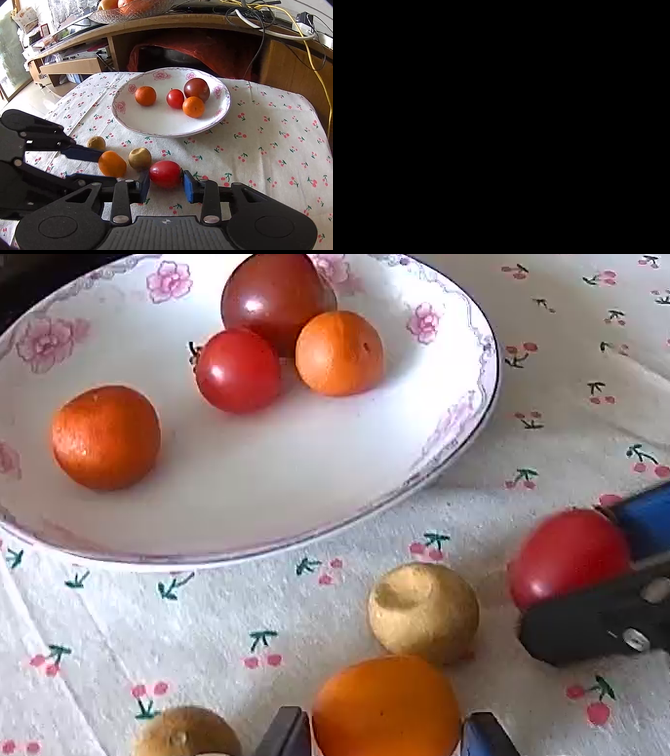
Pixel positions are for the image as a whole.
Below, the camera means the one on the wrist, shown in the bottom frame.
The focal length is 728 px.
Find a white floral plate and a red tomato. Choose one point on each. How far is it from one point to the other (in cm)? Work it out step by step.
White floral plate: at (441, 457), depth ≈ 19.3 cm
Red tomato: at (569, 556), depth ≈ 17.7 cm
Offset across the image ≈ 4.1 cm
Depth offset = 19.3 − 17.7 = 1.6 cm
Straight-line distance = √(offset across the image² + depth offset²) = √(4.1² + 1.6²) = 4.4 cm
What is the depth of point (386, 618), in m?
0.18
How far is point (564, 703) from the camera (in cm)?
18.0
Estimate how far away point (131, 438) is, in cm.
20.9
